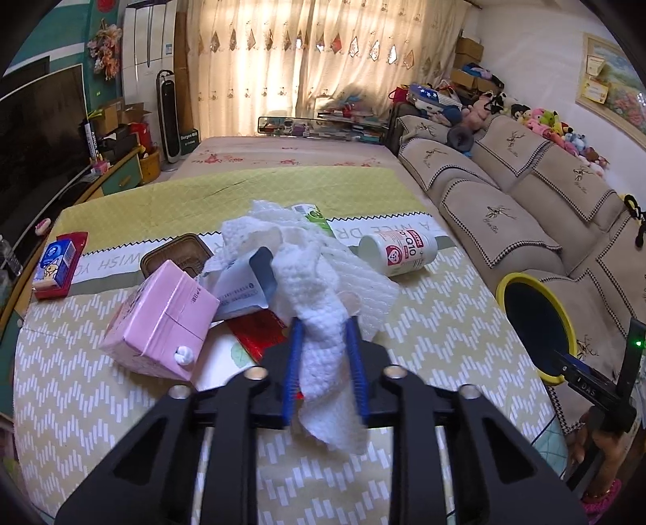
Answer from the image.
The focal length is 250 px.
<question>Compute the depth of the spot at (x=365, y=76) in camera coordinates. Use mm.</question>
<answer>2002</answer>
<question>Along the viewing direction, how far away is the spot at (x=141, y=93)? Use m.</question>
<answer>1.331</answer>
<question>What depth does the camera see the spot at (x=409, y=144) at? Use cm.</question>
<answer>170.6</answer>
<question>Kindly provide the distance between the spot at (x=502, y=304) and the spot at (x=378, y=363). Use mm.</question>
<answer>343</answer>
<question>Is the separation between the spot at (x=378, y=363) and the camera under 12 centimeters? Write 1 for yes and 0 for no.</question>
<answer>1</answer>
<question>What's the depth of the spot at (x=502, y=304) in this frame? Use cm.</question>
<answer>30.5</answer>
